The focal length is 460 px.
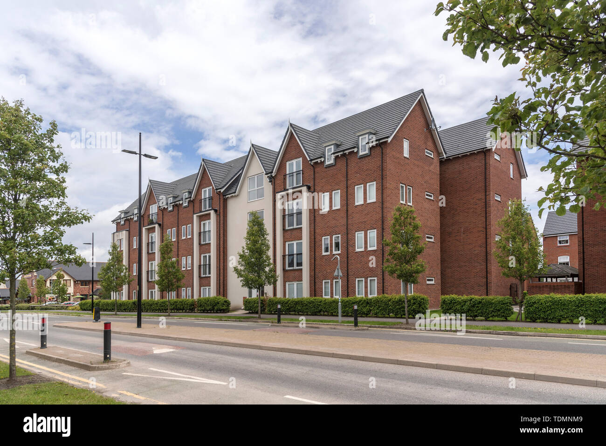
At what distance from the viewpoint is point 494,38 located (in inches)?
191

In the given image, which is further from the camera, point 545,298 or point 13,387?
point 545,298

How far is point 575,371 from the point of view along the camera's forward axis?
9.70 m

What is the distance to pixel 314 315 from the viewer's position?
1227 inches

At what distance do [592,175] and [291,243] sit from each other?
1274 inches

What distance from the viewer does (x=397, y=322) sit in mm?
23438

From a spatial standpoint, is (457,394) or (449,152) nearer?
(457,394)

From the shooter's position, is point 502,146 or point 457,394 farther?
point 502,146

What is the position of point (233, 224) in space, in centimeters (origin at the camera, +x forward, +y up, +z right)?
(4297, -18, -651)

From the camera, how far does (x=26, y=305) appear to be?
73.2 m

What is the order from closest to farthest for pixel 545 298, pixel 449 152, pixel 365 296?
pixel 545 298 < pixel 365 296 < pixel 449 152

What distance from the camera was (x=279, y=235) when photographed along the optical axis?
122 feet

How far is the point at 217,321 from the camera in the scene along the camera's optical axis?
3086cm

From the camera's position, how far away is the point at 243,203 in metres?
41.8

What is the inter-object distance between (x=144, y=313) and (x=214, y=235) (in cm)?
1054

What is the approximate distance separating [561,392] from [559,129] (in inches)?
230

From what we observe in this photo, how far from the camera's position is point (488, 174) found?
3359 centimetres

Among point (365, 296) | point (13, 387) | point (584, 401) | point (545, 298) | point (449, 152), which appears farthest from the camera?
point (449, 152)

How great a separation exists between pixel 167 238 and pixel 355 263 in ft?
62.2

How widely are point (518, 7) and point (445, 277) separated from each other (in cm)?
3242

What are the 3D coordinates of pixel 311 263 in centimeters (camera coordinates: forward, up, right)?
(3478, -305, 66)

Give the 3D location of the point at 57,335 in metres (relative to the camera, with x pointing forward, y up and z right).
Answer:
(22.97, -5.65, -12.36)
